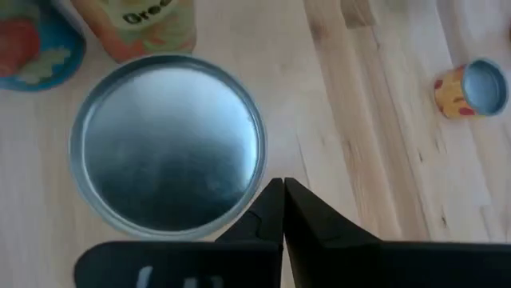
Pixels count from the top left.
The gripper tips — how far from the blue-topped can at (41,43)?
15.7 cm from the fingertips.
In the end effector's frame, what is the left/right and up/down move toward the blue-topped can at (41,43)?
Move 13.3 cm left and 5.8 cm up.
